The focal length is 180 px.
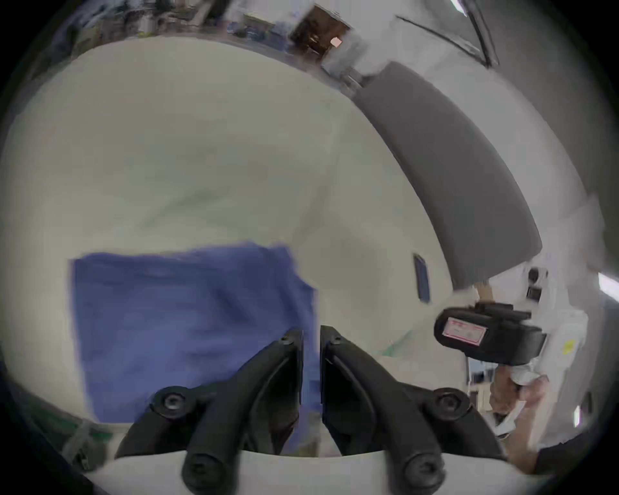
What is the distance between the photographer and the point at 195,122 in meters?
0.263

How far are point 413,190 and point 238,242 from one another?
3.071ft

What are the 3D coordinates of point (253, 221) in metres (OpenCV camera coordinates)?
(-0.085, -0.040, 0.266)

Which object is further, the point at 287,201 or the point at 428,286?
the point at 428,286

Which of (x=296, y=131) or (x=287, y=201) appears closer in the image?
(x=287, y=201)

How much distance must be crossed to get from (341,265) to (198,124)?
400 millimetres

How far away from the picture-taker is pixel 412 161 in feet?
2.749

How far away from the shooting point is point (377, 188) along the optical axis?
0.570m

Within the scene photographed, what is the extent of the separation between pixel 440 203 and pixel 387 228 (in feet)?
1.690

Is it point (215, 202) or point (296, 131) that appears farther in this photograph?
point (296, 131)

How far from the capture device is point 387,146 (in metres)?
0.956

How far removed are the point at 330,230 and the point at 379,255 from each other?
150 mm

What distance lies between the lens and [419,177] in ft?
2.673

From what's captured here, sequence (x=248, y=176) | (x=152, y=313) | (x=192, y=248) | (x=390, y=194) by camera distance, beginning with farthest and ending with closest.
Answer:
(x=390, y=194) → (x=248, y=176) → (x=192, y=248) → (x=152, y=313)

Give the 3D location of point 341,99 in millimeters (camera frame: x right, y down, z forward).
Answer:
(207, -979, 939)

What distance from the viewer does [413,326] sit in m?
0.401

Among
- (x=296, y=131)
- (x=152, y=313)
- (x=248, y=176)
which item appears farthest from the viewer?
(x=296, y=131)

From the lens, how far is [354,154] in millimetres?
587

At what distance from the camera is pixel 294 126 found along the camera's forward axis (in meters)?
0.445

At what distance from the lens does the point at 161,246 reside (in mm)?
177

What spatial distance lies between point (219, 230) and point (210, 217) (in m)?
0.024

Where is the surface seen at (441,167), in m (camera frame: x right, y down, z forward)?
(0.664, -0.406, 0.714)

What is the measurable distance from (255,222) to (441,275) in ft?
2.434
